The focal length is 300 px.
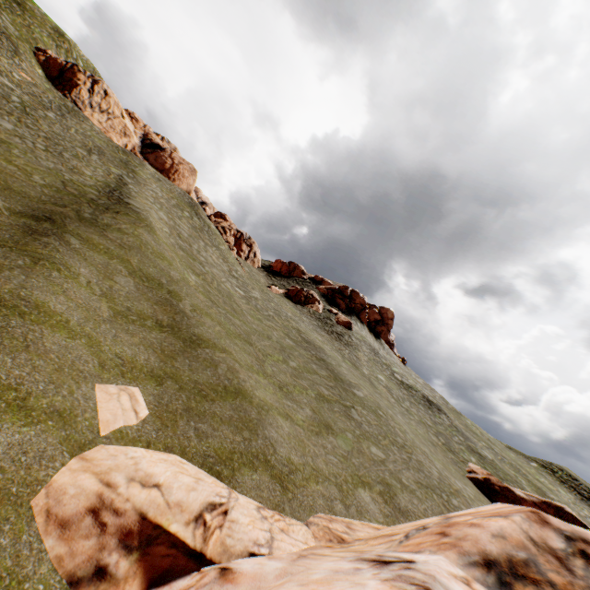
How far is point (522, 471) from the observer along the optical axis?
125 feet

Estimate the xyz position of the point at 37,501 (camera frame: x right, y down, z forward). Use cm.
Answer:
(-456, 364, 522)

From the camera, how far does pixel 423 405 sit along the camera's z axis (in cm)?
3738

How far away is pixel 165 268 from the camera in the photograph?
1756cm

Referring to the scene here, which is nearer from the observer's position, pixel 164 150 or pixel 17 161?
pixel 17 161

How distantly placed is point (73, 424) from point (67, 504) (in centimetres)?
191

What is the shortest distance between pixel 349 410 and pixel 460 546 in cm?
1454

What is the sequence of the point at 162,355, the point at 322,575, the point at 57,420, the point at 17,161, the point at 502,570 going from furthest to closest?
the point at 17,161
the point at 162,355
the point at 57,420
the point at 502,570
the point at 322,575

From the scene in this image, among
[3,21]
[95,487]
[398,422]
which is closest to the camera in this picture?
[95,487]

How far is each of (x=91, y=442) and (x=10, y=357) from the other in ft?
8.86

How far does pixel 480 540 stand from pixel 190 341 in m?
11.8

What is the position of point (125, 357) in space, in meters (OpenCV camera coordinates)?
(-5.81, 2.14, 10.13)

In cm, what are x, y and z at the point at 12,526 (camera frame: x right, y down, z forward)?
(-455, 374, 475)

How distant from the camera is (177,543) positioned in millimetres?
5754

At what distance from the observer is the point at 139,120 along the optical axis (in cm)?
6550

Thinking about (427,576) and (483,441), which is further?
(483,441)

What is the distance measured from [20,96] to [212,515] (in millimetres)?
38472

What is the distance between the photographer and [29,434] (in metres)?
5.91

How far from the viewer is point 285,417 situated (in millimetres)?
13766

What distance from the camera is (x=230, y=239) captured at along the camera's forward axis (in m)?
46.2

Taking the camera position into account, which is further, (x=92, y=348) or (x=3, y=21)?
(x=3, y=21)

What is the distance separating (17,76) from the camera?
98.8 ft

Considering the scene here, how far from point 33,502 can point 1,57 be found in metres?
44.2
